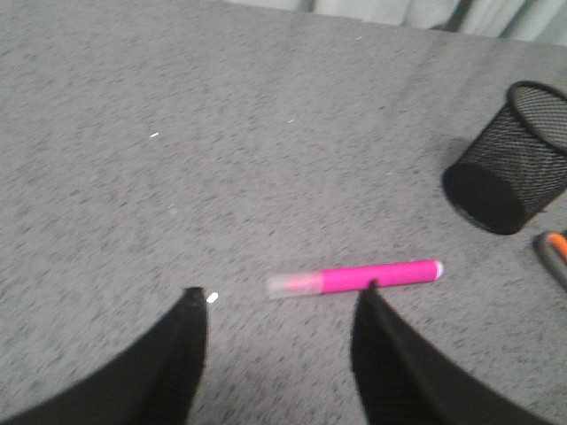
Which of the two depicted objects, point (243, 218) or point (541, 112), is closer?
point (243, 218)

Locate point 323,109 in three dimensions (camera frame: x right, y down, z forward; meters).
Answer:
(0.039, -0.084, 0.426)

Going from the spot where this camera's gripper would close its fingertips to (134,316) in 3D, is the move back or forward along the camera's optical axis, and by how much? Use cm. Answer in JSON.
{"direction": "forward", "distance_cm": 13.3}

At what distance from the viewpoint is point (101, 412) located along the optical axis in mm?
62

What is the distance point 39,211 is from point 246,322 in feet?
0.483

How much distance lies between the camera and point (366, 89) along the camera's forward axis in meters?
0.469

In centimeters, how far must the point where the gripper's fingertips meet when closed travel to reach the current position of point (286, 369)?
15.3

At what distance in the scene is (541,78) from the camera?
60.0 cm

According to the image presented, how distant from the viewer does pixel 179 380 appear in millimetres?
102

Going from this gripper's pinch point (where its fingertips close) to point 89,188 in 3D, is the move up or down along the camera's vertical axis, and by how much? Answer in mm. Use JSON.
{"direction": "up", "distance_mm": 38}

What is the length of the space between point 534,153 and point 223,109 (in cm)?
24.9

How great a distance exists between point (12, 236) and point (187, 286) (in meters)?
0.106

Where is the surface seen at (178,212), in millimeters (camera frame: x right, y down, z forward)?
(-73, 12, 303)

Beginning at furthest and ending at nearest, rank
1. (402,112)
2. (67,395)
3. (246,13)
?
(246,13) > (402,112) > (67,395)

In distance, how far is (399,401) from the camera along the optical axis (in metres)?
0.093

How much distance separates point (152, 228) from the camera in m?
0.289

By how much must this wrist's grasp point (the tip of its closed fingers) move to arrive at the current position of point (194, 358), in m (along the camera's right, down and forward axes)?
(-0.023, 0.010, 0.001)

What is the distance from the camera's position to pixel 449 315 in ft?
1.013

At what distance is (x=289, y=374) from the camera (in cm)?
25.3

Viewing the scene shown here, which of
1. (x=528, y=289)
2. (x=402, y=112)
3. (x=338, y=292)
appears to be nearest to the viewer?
(x=338, y=292)

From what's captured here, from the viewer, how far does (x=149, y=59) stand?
40.2 centimetres

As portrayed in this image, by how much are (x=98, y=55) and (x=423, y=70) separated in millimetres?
363

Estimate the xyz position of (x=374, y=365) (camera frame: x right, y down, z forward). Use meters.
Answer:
(0.023, 0.043, 0.111)

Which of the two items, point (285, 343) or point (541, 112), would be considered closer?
point (285, 343)

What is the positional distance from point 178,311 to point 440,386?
0.056m

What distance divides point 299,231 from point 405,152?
0.510 ft

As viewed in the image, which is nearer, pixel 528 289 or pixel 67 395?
pixel 67 395
